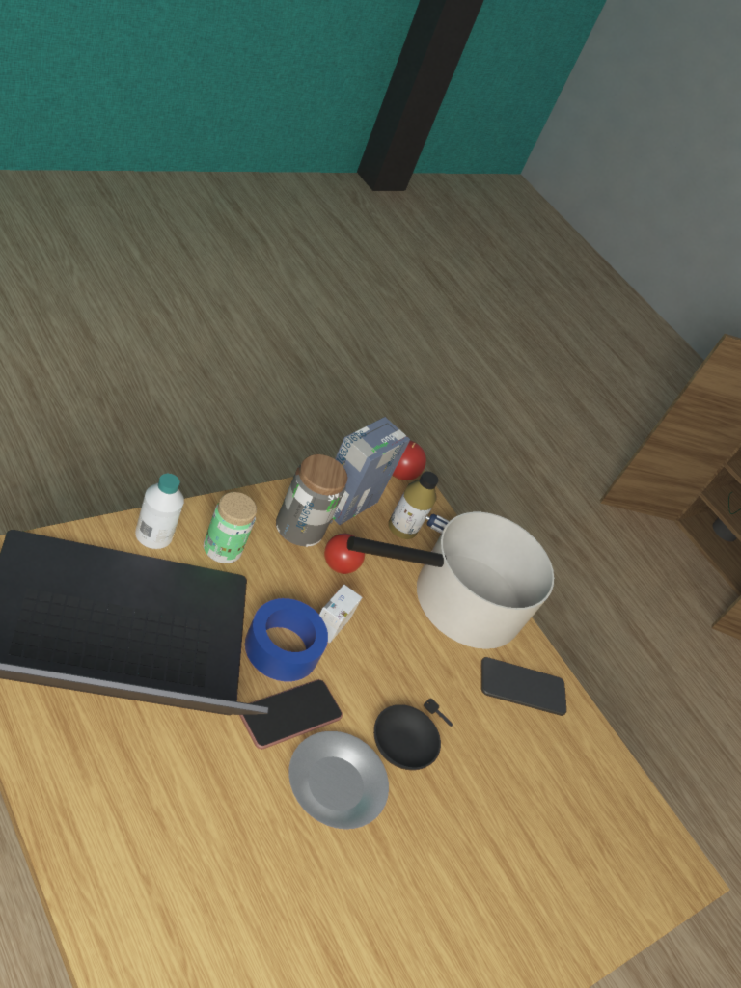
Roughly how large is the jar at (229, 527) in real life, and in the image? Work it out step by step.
Physical span: about 11.6 cm
Endpoints: (217, 561), (242, 494)
Apparent span = sqrt((242 - 217)^2 + (561 - 494)^2) = 72 px
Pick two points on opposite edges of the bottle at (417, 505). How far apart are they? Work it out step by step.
Physical span: about 5.4 cm
Endpoints: (401, 496), (429, 512)
Apparent span = sqrt((429 - 401)^2 + (512 - 496)^2) = 32 px
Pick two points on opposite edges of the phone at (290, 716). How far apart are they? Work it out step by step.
Physical span: about 6.8 cm
Endpoints: (282, 692), (298, 735)
Apparent span = sqrt((298 - 282)^2 + (735 - 692)^2) = 46 px
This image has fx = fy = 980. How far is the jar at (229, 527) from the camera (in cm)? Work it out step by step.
Distance = focal length * physical span / apparent span = 980 * 11.6 / 72 = 157.9 cm
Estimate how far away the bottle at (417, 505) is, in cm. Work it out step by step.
Distance = focal length * physical span / apparent span = 980 * 5.4 / 32 = 165.4 cm
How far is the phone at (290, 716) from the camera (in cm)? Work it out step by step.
Distance = focal length * physical span / apparent span = 980 * 6.8 / 46 = 144.9 cm
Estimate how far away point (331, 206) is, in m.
3.966
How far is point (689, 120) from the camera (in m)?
4.017
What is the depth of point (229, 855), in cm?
123.3
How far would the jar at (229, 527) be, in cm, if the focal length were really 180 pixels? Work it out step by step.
Distance = focal length * physical span / apparent span = 180 * 11.6 / 72 = 29.0 cm
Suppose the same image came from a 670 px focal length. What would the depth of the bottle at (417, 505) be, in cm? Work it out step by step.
Distance = focal length * physical span / apparent span = 670 * 5.4 / 32 = 113.1 cm
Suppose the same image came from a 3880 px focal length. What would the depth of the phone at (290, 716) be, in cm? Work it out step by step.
Distance = focal length * physical span / apparent span = 3880 * 6.8 / 46 = 573.6 cm
